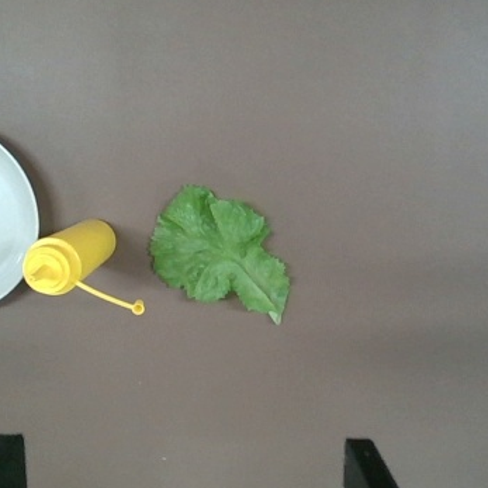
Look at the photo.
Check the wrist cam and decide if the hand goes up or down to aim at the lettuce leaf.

Up.

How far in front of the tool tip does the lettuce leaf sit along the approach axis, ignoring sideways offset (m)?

Approx. 0.405 m.

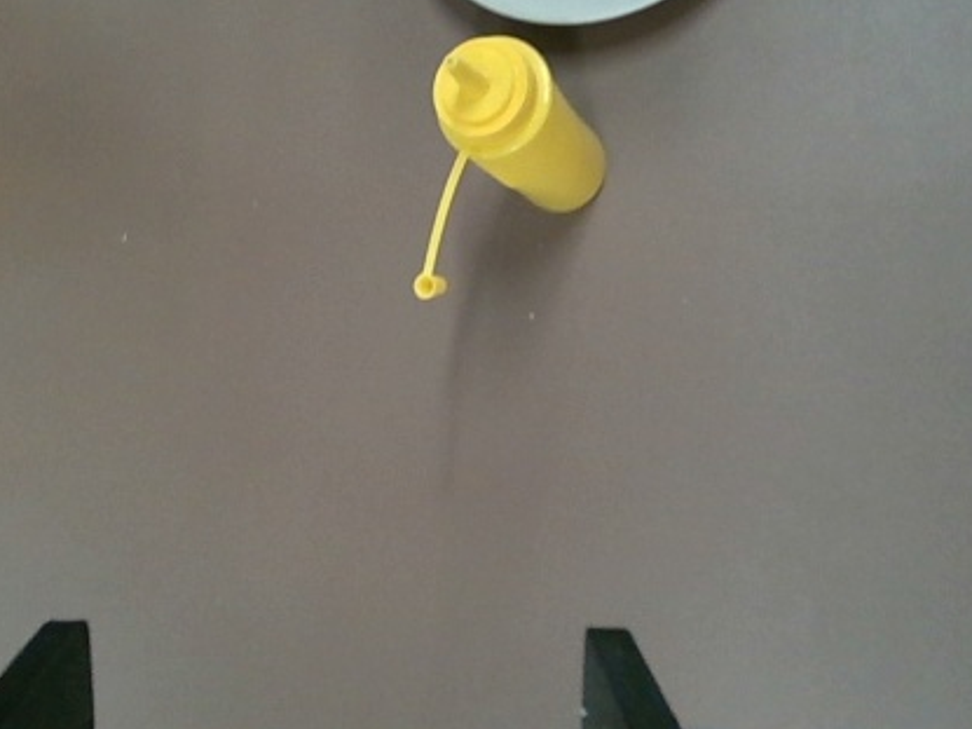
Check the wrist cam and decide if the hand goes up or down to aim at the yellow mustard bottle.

Up.

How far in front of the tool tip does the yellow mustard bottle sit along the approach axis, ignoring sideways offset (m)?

Approx. 0.198 m.

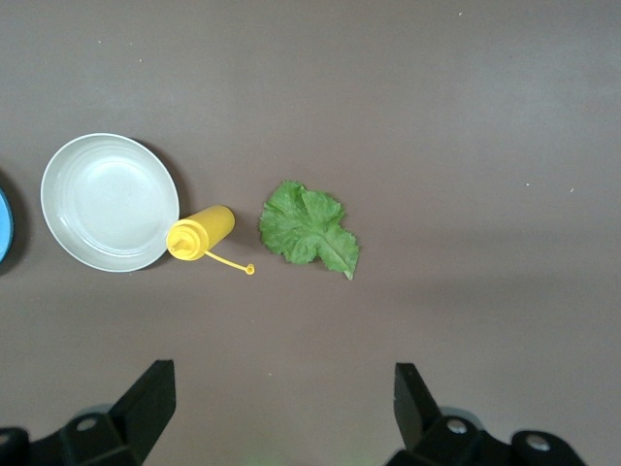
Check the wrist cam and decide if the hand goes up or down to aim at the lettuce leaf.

Up.

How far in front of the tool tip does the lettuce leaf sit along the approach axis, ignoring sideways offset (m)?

Approx. 0.385 m.

